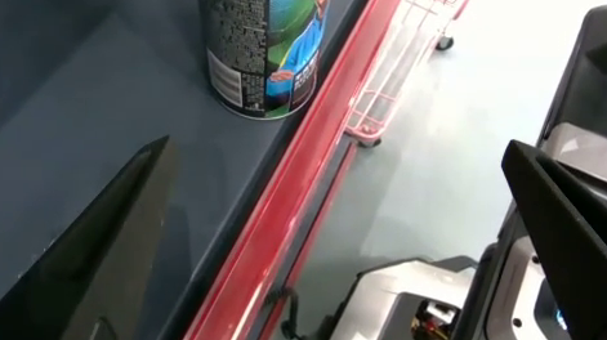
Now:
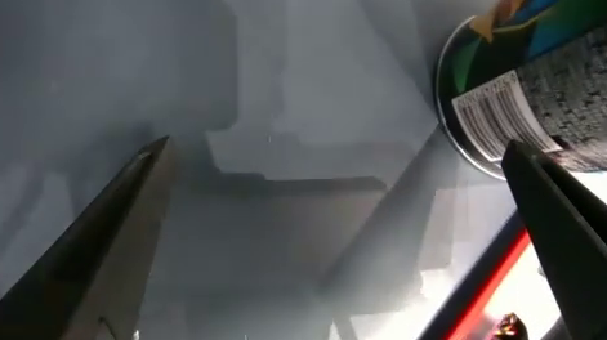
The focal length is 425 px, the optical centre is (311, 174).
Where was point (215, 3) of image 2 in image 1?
[78, 61]
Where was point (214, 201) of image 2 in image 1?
[91, 161]
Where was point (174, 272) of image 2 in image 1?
[70, 204]
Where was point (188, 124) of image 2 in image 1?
[70, 124]
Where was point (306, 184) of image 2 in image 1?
[148, 140]
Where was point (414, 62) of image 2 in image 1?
[204, 64]
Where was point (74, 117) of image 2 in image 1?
out of view
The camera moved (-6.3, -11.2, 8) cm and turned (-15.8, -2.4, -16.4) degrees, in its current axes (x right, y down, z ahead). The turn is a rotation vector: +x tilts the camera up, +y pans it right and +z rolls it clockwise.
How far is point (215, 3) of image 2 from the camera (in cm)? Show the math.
In image 1: (78, 61)
Lens distortion: small
Corrected for the turn = (78, 61) rotated by (15.8, 2.4, 16.4) degrees = (133, -143)
Parallax in y = -143 - 3 = -146 px
Pixels from centre = -143 - 174 = -317 px
Depth = (focal length × move down - pixels from centre × move ahead) / parallax = (425 × (-11.2) - (-317) × 8) / (-146) = (-4760 - (-2536)) / (-146) = -2224 / (-146) = 15.2 cm
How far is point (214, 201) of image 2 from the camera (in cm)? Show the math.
In image 1: (91, 161)
Lens distortion: small
Corrected for the turn = (91, 161) rotated by (15.8, 2.4, 16.4) degrees = (129, -21)
Parallax in y = -21 - 201 = -222 px
Pixels from centre = -21 - 174 = -195 px
Depth = (focal length × move down - pixels from centre × move ahead) / parallax = (425 × (-11.2) - (-195) × 8) / (-222) = (-4760 - (-1560)) / (-222) = -3200 / (-222) = 14.4 cm
